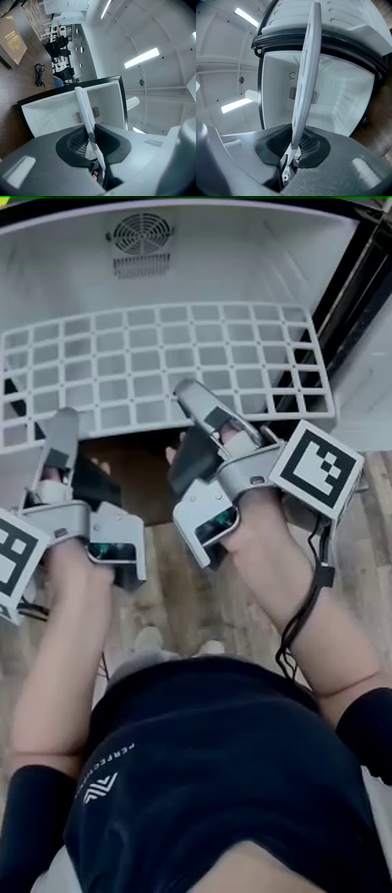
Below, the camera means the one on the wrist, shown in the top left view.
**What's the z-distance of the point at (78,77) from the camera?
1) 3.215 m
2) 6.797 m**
1)

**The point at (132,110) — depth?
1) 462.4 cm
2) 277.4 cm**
2)

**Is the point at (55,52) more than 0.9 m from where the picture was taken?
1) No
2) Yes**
2)

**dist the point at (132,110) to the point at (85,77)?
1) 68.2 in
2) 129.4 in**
2)

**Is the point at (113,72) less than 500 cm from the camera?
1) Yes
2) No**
1)

